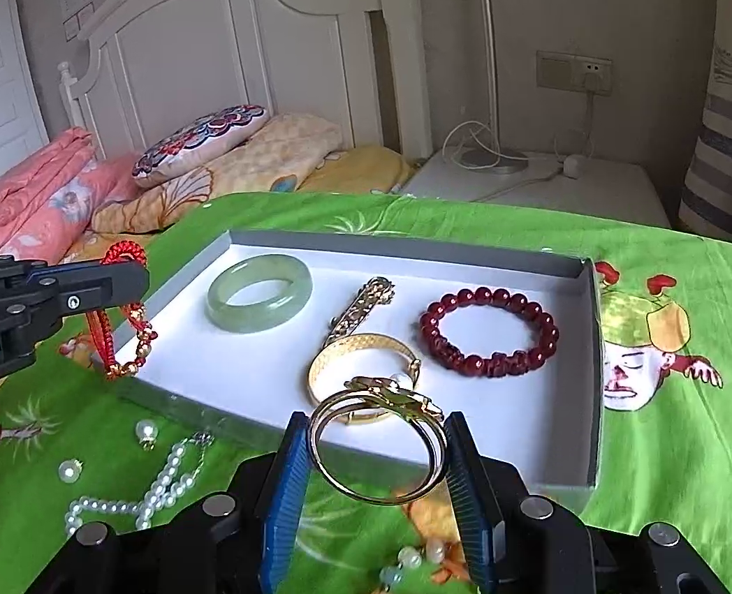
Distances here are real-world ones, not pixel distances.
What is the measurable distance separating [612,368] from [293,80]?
3.581ft

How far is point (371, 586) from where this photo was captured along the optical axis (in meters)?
0.146

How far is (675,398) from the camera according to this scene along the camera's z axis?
0.190 meters

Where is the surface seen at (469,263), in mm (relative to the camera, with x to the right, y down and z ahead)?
(71, -24, 293)

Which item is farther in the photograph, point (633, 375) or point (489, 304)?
point (489, 304)

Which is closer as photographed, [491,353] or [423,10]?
[491,353]

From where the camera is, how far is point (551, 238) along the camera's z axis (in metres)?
0.339

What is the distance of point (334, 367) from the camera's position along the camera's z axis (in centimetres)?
24.9

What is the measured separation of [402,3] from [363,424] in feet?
3.116

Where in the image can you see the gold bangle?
(373, 453)

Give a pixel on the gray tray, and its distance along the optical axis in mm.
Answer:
[590,375], 190 mm

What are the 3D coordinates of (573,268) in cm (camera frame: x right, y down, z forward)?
(13.7, -2.0, 26.2)

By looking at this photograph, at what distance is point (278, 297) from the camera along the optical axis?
28.3cm

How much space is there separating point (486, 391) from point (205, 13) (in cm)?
129.1

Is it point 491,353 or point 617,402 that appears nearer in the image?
point 617,402

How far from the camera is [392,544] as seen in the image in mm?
161

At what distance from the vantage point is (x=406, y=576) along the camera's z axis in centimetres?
14.8

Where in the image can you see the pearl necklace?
(149,495)

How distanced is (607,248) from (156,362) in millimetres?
360

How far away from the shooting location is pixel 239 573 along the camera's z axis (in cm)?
6.1
